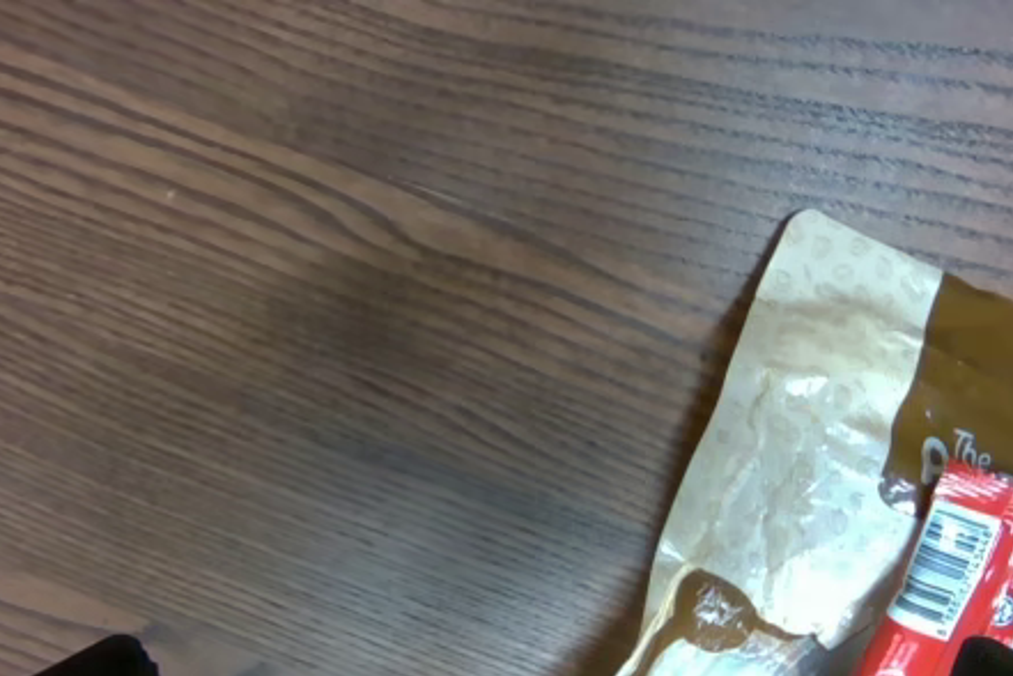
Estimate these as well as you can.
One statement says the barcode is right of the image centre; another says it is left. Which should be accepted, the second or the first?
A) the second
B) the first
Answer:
B)
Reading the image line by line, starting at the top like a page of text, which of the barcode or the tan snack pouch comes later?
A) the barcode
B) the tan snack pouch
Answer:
A)
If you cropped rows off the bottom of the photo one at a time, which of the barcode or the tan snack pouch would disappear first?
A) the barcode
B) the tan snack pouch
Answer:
A)
